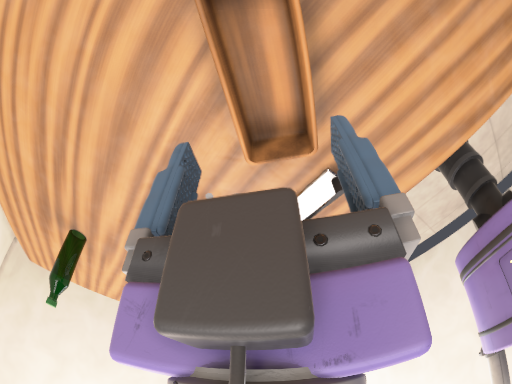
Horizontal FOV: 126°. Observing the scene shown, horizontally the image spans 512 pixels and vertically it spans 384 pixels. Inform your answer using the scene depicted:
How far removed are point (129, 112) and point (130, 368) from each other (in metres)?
2.74

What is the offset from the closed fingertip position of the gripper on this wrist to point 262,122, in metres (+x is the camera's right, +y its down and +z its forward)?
(0.005, -0.060, 0.143)

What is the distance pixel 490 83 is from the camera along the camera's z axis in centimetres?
21.6

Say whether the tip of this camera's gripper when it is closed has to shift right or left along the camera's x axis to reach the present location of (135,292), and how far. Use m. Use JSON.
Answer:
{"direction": "left", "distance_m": 0.044}

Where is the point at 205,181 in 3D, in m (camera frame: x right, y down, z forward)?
(-0.084, -0.017, 0.380)

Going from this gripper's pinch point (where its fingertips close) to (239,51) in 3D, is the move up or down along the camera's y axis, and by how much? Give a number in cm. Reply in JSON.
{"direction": "up", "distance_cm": 12.7}

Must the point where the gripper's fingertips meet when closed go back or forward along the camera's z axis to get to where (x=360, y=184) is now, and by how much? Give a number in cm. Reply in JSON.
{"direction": "back", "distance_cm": 6.0}

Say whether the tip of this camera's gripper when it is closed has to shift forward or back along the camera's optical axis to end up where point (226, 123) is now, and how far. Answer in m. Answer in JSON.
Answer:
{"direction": "forward", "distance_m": 0.149}

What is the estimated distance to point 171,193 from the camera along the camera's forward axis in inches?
4.60

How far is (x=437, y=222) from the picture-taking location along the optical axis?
6.068 feet

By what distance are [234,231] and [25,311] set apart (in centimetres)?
302.1

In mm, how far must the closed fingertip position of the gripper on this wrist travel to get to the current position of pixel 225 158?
199

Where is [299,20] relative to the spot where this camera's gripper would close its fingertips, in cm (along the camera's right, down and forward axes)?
(3.5, -12.1, 1.1)

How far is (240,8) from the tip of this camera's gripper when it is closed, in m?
0.17

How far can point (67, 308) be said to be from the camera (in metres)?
1.71

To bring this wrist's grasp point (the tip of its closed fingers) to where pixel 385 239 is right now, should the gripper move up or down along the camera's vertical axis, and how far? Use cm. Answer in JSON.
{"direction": "down", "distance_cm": 4.6}

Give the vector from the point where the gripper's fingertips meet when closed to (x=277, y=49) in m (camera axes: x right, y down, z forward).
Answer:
(0.021, -0.129, 0.074)

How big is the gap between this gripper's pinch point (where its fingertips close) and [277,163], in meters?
0.20

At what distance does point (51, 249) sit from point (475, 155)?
1422 mm

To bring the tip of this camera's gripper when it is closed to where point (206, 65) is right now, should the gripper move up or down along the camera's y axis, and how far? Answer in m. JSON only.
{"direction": "up", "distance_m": 0.119}
